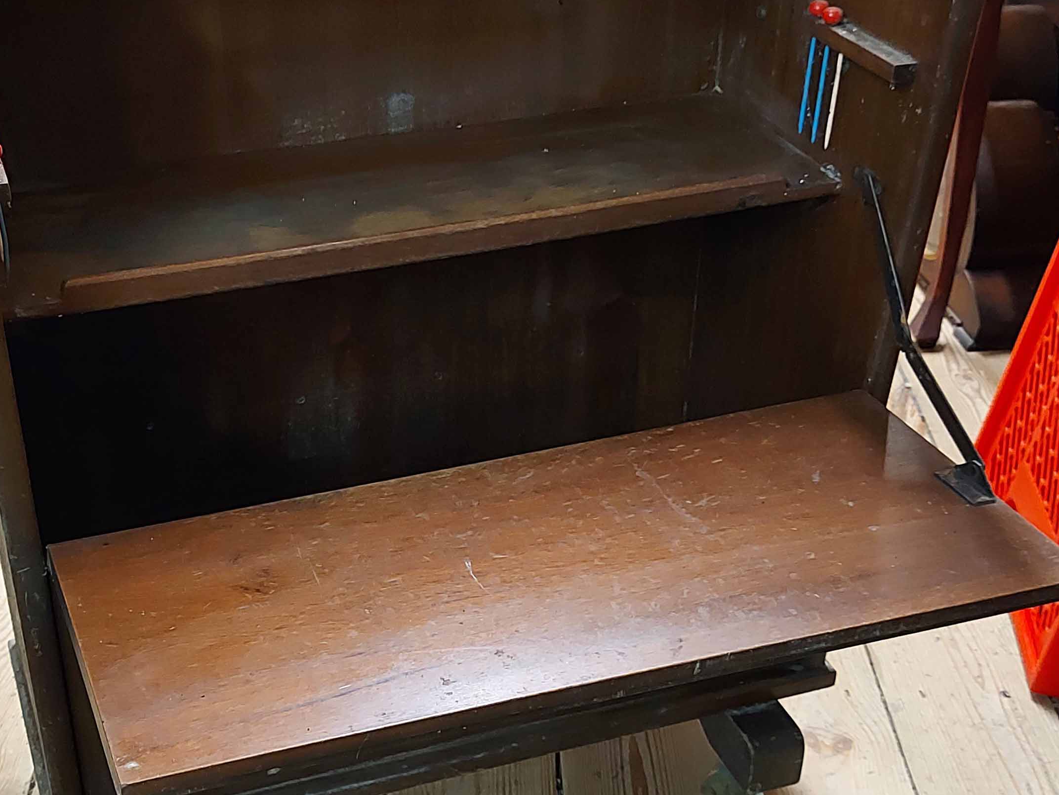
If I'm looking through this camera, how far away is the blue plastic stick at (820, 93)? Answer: 1.78 m.
